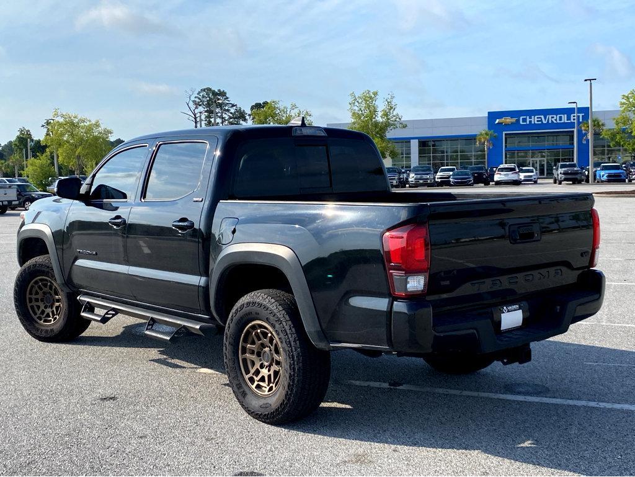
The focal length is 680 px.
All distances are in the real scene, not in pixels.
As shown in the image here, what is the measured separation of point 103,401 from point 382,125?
200 ft

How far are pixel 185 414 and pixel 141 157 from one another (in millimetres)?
2201

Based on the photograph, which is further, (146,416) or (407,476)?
(146,416)

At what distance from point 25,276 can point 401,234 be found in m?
4.35

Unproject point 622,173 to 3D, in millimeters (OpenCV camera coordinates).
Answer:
(22331, -4716, 50062)

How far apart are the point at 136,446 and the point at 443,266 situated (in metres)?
2.04

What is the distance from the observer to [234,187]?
484cm

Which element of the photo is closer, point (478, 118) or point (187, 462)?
point (187, 462)

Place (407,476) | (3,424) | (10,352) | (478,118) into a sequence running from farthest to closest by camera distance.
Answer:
(478,118) → (10,352) → (3,424) → (407,476)

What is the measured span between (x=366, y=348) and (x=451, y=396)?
130cm

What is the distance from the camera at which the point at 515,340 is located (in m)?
4.01

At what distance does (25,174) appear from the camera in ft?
252

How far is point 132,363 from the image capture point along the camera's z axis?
19.0 feet

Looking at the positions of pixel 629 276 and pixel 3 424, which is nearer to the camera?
pixel 3 424

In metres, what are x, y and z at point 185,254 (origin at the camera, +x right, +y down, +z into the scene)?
(-0.93, 0.11, 4.84)

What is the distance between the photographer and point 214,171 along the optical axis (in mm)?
4820

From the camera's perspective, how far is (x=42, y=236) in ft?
20.7

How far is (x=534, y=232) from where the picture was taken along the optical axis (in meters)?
4.21

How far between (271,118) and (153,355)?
58.2 metres

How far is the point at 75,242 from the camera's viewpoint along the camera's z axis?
5.96 metres

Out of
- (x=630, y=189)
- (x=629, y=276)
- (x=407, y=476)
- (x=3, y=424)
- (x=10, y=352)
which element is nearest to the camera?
(x=407, y=476)

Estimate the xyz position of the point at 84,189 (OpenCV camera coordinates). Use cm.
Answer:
(-204, -43, 598)

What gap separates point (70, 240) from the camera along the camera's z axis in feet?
19.8
